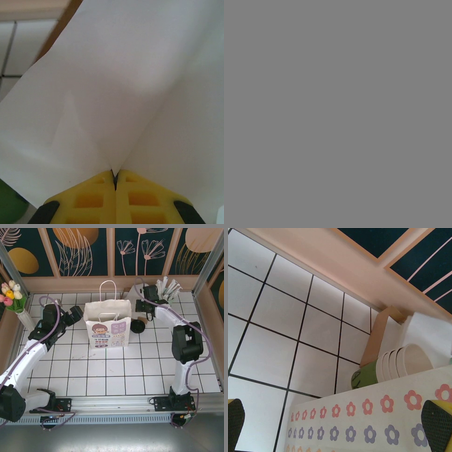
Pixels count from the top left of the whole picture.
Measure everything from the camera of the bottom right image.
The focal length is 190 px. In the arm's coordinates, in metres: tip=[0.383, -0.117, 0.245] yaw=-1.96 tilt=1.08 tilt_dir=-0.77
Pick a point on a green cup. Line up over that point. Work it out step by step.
Green cup: at (366, 375)
Spot straight below the gripper: (239, 428)
Gap right in the image ~ 0.193 m
Gap up in the image ~ 0.095 m
Image right, in the arm's axes = (cos(yaw), sin(yaw)) = (cos(-1.96), sin(-1.96)) = (-0.379, -0.925)
Image up, in the arm's axes = (-sin(yaw), cos(yaw)) = (0.925, -0.379)
Move = gap right * image right + gap up * image up = 0.193 * (-0.379, -0.925) + 0.095 * (0.925, -0.379) = (0.015, -0.215) m
Goal = tip + move = (0.383, -0.117) + (0.015, -0.215) = (0.398, -0.332) m
Distance to move = sqrt(0.015**2 + (-0.215)**2) = 0.216 m
Already lined up (within 0.02 m)? 0.216 >= 0.02, so no
